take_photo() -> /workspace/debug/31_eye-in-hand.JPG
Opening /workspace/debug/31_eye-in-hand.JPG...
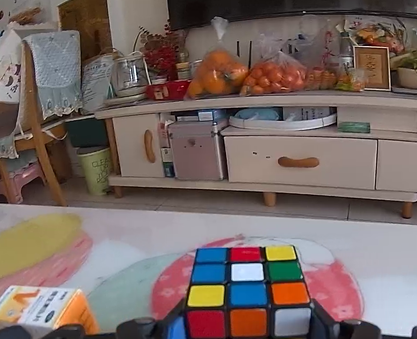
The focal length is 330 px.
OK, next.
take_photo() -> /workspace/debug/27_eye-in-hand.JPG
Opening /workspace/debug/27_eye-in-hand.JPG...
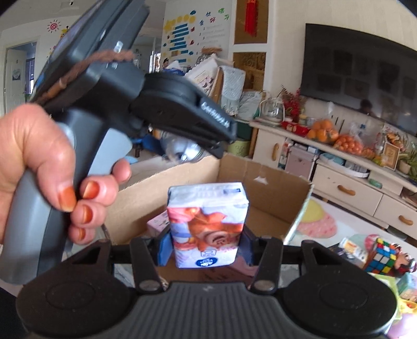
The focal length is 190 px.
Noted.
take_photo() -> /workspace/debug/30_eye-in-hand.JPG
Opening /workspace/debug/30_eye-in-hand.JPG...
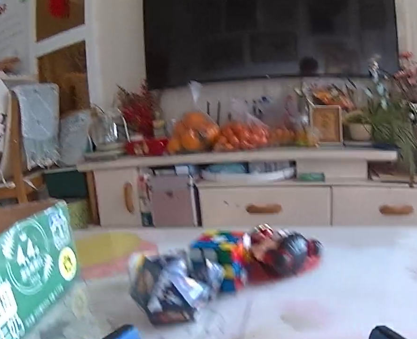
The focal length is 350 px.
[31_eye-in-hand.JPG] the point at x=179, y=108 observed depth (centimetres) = 121.5
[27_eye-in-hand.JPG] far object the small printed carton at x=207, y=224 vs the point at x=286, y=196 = point at x=286, y=196
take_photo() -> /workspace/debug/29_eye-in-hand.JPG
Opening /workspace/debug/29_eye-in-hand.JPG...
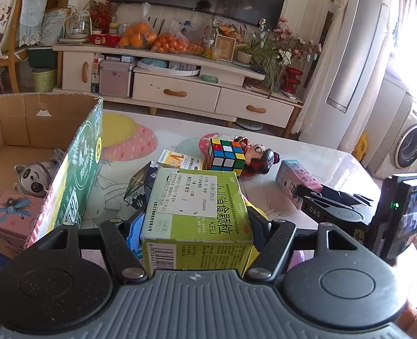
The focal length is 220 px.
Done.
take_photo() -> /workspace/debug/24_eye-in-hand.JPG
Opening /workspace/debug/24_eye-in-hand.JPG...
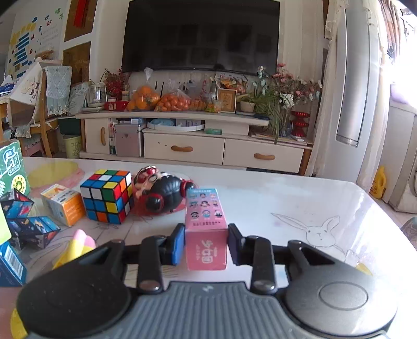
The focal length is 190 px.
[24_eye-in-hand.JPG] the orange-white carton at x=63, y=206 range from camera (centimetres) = 18.0
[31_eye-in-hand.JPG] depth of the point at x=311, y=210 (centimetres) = 113.4
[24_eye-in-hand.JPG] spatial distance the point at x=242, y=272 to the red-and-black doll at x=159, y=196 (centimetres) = 11.7
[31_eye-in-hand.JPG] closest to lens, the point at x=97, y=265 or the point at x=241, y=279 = point at x=241, y=279
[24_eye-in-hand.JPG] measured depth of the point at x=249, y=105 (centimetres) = 119.3
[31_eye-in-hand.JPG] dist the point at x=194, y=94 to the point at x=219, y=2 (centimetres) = 45.0
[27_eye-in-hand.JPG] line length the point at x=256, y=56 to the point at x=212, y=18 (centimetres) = 81.4
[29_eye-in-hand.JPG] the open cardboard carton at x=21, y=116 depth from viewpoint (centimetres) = 23.4
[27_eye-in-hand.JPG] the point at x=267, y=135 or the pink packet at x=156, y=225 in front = pink packet at x=156, y=225
